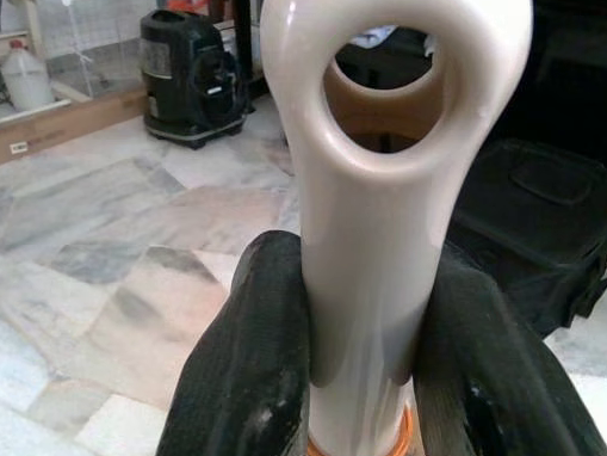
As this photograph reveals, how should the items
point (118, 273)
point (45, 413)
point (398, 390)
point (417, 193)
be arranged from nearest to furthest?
point (417, 193) < point (398, 390) < point (45, 413) < point (118, 273)

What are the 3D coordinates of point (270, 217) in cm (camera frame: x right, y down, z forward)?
(-8.9, -2.8, 134.2)

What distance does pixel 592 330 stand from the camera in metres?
1.064

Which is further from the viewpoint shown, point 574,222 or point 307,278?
point 574,222

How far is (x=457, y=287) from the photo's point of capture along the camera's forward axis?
0.082m

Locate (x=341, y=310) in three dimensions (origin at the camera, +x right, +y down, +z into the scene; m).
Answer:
(0.006, 0.013, 0.074)

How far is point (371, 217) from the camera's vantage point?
6.2 cm

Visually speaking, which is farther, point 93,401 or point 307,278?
point 93,401

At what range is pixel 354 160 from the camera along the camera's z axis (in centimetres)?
6.1

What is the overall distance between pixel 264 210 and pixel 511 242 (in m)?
0.683

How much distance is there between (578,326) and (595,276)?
0.483 feet

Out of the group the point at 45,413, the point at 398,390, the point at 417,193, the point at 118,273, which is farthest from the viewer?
the point at 118,273

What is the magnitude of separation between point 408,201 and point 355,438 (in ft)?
0.189

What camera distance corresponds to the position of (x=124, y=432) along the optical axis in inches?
33.40

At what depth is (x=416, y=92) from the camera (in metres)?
0.070

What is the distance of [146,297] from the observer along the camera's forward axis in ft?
3.573

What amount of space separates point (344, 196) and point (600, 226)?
110.9cm

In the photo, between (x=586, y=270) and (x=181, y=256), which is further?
(x=181, y=256)

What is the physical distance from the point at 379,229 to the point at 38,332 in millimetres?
1113

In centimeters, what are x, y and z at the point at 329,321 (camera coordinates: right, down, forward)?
(0.4, 1.5, 7.7)

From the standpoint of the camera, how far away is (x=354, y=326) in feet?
0.246

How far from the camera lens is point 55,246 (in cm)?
121.8

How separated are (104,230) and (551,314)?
1089mm
